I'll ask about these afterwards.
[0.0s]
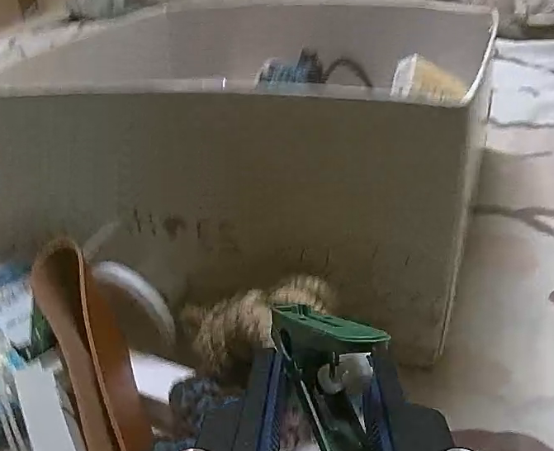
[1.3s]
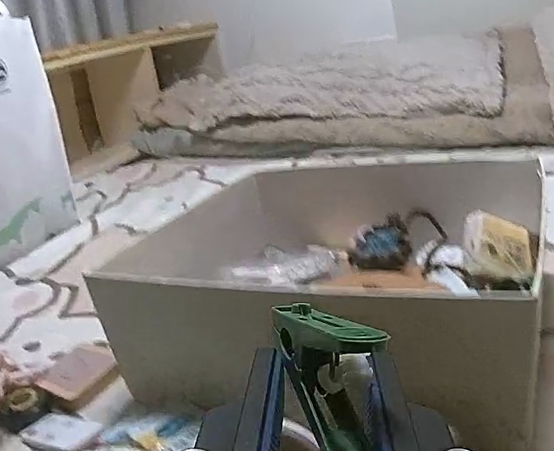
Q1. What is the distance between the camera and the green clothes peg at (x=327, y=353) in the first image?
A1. 117 mm.

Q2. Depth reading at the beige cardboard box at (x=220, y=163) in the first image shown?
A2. 194 mm.

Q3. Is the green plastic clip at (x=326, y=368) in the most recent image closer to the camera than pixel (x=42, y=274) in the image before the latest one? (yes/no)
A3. Yes.

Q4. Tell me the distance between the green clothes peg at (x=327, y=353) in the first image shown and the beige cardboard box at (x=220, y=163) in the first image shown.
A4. 99 mm.

